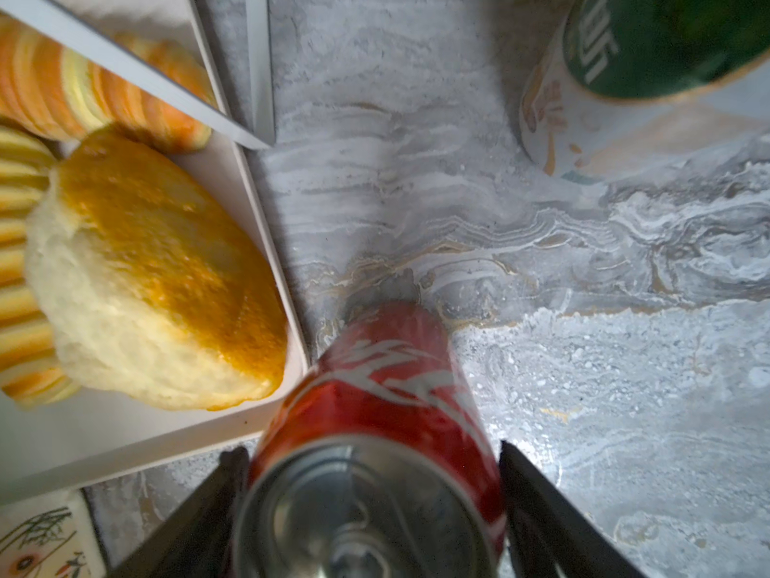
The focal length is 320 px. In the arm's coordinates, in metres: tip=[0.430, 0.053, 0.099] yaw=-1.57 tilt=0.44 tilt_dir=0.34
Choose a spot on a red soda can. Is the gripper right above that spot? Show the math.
Red soda can: pixel (379, 400)
Spot straight below the gripper: (371, 464)
Error right in the image ≈ 0.005 m
Error up in the image ≈ 0.026 m
Image right, in the arm's axes = (cos(yaw), sin(yaw)) = (cos(-1.57), sin(-1.57)) = (0.001, -1.000)
Image up, in the arm's axes = (-sin(yaw), cos(yaw)) = (1.000, 0.001)
Move = error right * image right + error up * image up = 0.005 * (0.001, -1.000) + 0.026 * (1.000, 0.001) = (0.026, -0.005) m
Goal = tip + move = (0.430, 0.053) + (0.026, -0.005) = (0.456, 0.048) m
Distance to move = sqrt(0.026^2 + (-0.005)^2) = 0.026 m
Lined up (within 0.02 m)? 0.026 >= 0.02, so no
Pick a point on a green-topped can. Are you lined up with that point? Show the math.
Green-topped can: pixel (629, 75)
Spot straight below the gripper: (371, 464)
Error right in the image ≈ 0.065 m
Error up in the image ≈ 0.098 m
Image right, in the arm's axes = (cos(yaw), sin(yaw)) = (cos(-1.57), sin(-1.57)) = (0.001, -1.000)
Image up, in the arm's axes = (-sin(yaw), cos(yaw)) = (1.000, 0.001)
Move = error right * image right + error up * image up = 0.065 * (0.001, -1.000) + 0.098 * (1.000, 0.001) = (0.098, -0.065) m
Goal = tip + move = (0.430, 0.053) + (0.098, -0.065) = (0.528, -0.012) m
Distance to move = sqrt(0.098^2 + (-0.065)^2) = 0.118 m
Lined up (within 0.02 m)? 0.118 >= 0.02, so no
